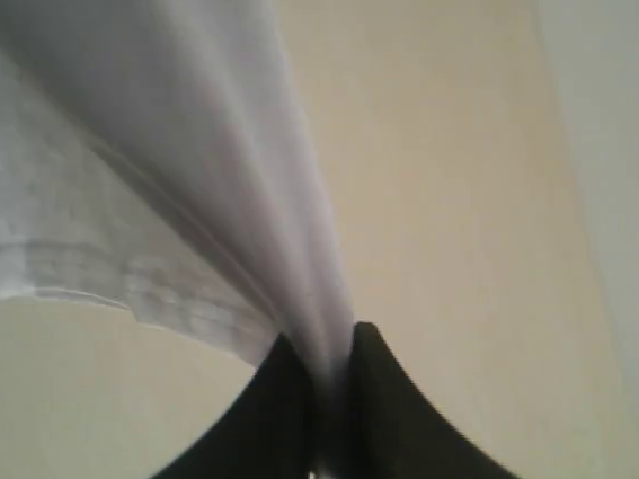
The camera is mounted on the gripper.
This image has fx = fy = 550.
distance camera to the surface at (364, 274) (centimeters): 36.7
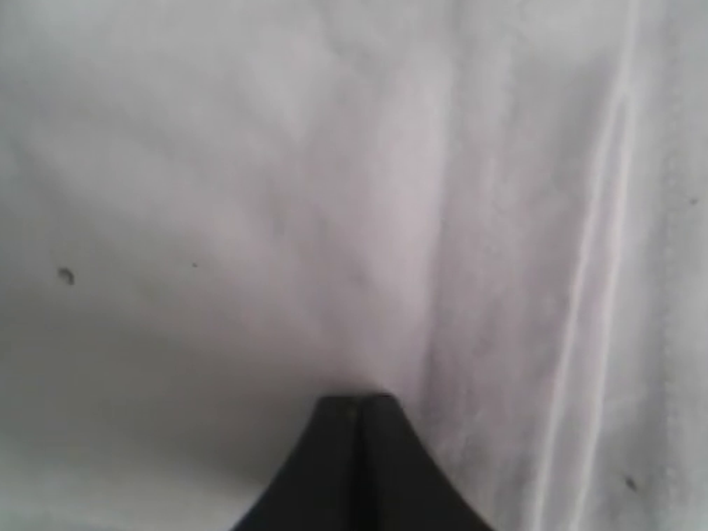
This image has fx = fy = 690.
distance camera to the surface at (490, 111) (centimeters): 10.7
